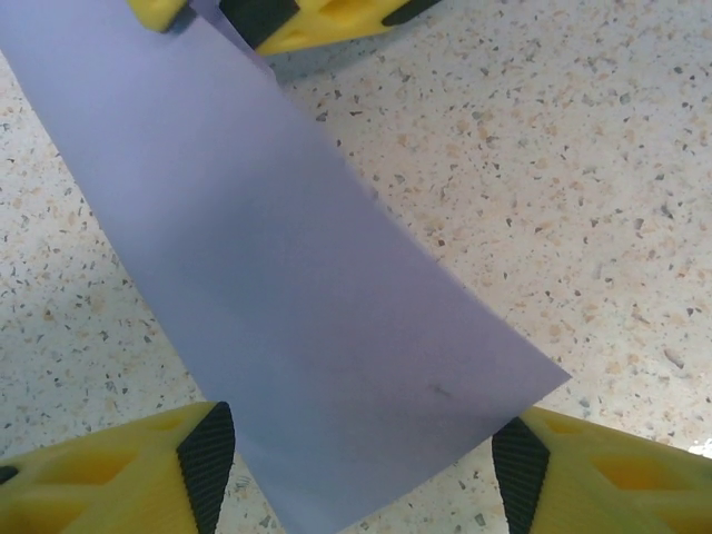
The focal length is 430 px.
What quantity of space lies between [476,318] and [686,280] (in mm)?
62

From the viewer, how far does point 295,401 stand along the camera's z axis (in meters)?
0.137

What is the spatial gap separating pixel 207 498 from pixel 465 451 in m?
0.078

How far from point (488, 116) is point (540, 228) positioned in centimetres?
4.1

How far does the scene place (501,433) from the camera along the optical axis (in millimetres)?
88

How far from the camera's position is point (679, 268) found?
126 mm

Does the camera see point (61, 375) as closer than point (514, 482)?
No

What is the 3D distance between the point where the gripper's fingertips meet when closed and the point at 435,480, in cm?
5.2

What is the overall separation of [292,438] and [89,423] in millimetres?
74

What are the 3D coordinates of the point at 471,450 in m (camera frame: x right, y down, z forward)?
(0.034, 0.054, 0.127)

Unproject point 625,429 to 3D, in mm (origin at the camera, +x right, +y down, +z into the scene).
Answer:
(77, 47, 122)

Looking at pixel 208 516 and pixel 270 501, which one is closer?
pixel 208 516

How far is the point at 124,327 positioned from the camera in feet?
0.504

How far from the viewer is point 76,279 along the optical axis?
160mm

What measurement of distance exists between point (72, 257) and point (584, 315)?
0.179 meters

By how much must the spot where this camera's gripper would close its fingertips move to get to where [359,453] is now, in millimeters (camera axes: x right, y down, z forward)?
(0, 23, 39)

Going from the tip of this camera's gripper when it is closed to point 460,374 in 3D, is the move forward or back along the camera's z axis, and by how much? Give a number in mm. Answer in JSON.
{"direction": "forward", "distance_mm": 35}

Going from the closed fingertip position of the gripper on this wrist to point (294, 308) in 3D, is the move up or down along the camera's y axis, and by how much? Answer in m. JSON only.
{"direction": "up", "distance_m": 0.021}

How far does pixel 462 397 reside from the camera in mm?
128

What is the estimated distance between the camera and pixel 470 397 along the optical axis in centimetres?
12.8

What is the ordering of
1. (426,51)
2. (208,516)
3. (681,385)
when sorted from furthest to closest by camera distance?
(426,51), (681,385), (208,516)

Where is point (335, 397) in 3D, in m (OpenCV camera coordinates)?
(-0.006, 0.041, 0.134)

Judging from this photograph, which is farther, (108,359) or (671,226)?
(108,359)

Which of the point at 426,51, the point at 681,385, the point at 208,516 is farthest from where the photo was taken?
the point at 426,51

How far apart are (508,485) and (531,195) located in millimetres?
88

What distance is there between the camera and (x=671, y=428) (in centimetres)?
12.1

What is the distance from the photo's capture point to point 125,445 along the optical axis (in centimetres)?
7.0
